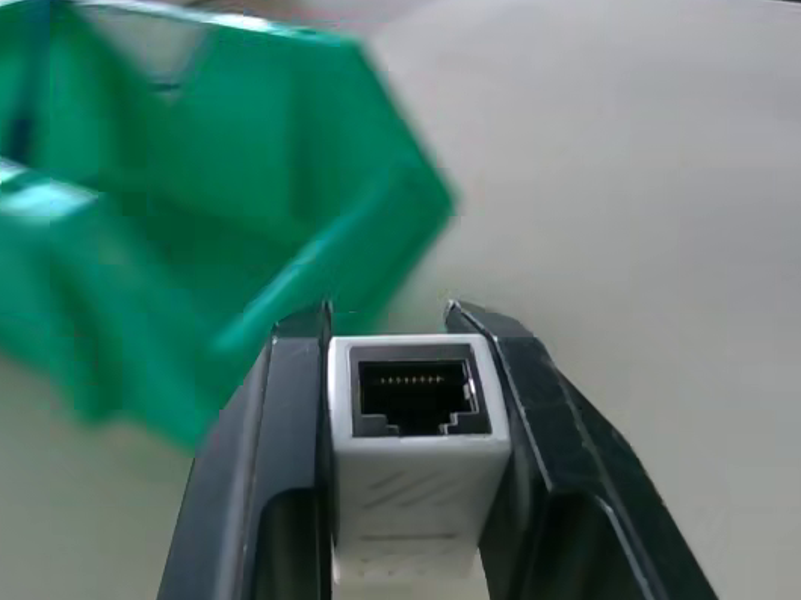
### Need depth of the white coupler seen at (414, 440) from the camera. [cm] Answer in a sentence.
The photo places the white coupler seen at (414, 440) at a depth of 6.4 cm.

### How wide does the hand have to open to take the white coupler seen at (414, 440)? [cm] Answer in a sentence.
The real width of the white coupler seen at (414, 440) is roughly 1.9 cm.

### how long is the white coupler seen at (414, 440) actually, not in the image
[cm] Answer in a sentence.
Physically, the white coupler seen at (414, 440) is about 3.2 cm in length.

